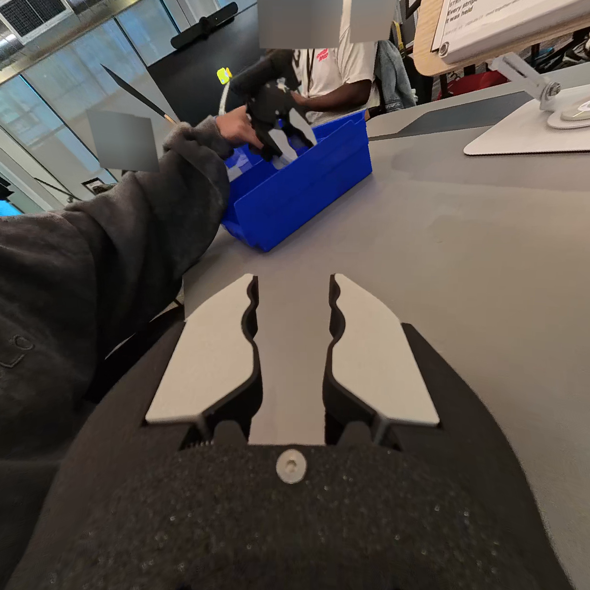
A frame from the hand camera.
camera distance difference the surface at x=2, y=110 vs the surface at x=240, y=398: 342 cm.
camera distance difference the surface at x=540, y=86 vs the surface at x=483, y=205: 5 cm.
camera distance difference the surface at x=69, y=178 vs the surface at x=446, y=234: 378 cm.
